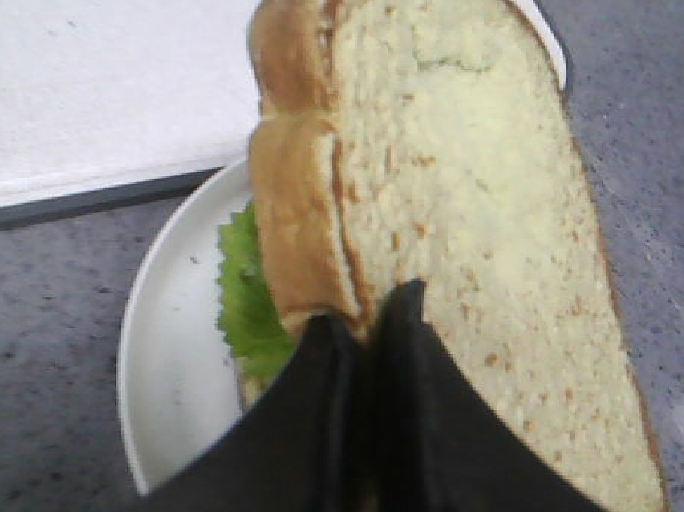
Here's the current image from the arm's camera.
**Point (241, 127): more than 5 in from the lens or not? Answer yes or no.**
yes

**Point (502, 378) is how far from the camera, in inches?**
Looks like 5.8 in.

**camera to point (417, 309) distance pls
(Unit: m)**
I'd estimate 0.121 m.

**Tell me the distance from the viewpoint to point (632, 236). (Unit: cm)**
Roughly 34.4 cm from the viewpoint.

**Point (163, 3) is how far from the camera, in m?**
The depth is 0.300 m.

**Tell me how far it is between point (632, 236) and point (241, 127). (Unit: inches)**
Estimated: 7.5 in.

